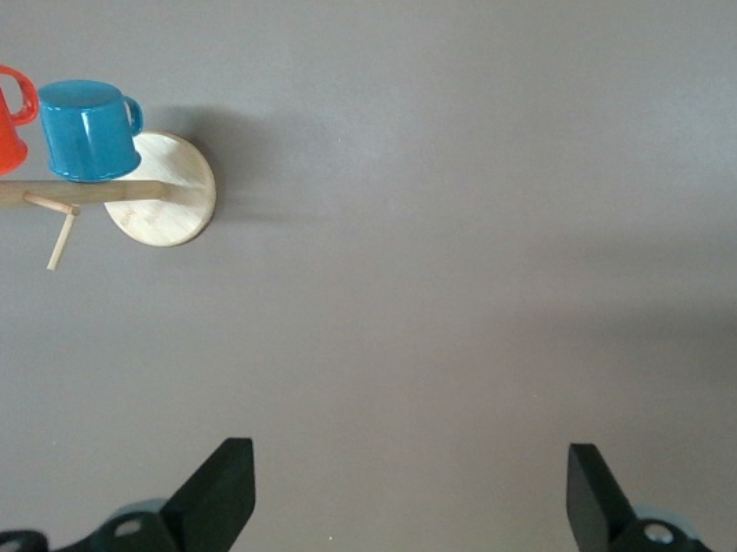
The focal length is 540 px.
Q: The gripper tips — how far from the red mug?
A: ~39.6 centimetres
